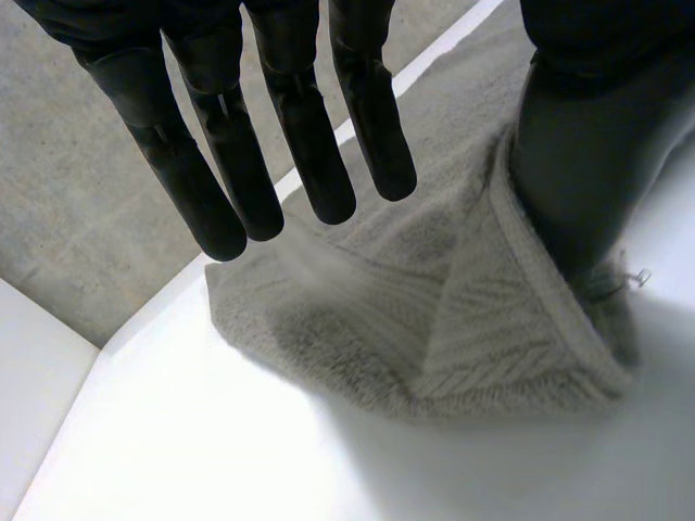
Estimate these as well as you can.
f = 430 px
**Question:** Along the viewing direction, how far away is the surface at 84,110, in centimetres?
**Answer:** 56.9 centimetres

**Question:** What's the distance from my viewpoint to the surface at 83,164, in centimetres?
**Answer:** 58.8 centimetres

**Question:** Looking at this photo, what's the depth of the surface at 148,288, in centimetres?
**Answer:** 66.7 centimetres

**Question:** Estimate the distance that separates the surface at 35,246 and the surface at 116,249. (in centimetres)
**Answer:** 10.3 centimetres

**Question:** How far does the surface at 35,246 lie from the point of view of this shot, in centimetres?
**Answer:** 59.9 centimetres

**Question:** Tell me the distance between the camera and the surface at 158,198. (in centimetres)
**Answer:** 63.5 centimetres

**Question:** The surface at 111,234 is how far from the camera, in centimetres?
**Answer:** 62.9 centimetres

